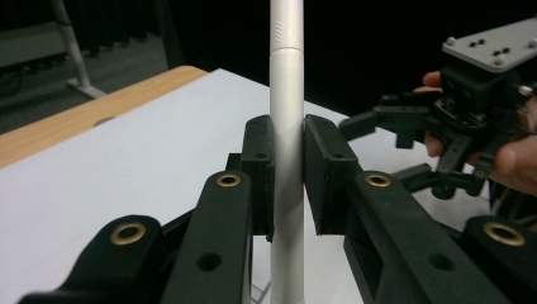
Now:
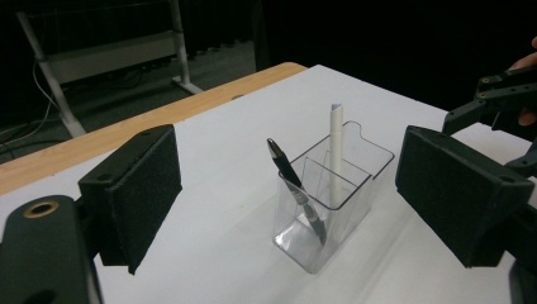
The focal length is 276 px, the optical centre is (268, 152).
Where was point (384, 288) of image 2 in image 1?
out of view
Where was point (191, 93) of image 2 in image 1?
[93, 98]
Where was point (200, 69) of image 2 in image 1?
[105, 68]
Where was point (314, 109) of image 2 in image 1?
[209, 134]
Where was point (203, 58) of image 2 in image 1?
[108, 56]
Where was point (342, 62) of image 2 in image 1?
[259, 60]
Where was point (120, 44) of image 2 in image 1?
out of view
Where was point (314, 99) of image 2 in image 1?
[210, 118]
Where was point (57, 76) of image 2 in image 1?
out of view
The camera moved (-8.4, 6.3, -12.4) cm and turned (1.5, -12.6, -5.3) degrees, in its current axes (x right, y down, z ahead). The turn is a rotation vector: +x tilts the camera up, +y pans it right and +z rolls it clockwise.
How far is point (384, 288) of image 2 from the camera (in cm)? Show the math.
Match in image 1: out of view, so can't triangulate
Estimated depth ≈ 27.0 cm
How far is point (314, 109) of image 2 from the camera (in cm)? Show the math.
Match in image 1: (209, 134)
Lens distortion: small
Without the rotation = (209, 134) rotated by (-1.5, 12.6, 5.3) degrees = (272, 139)
Parallax in x = 272 − 314 = -42 px
Pixels from centre = 272 − 268 = 4 px
Depth = (focal length × move right − pixels from centre × move ahead) / parallax = (276 × (-8.4) − 4 × (-12.4)) / (-42) = (-2318.4 − (-49.6)) / (-42) = -2268.8 / (-42) = 54.0 cm
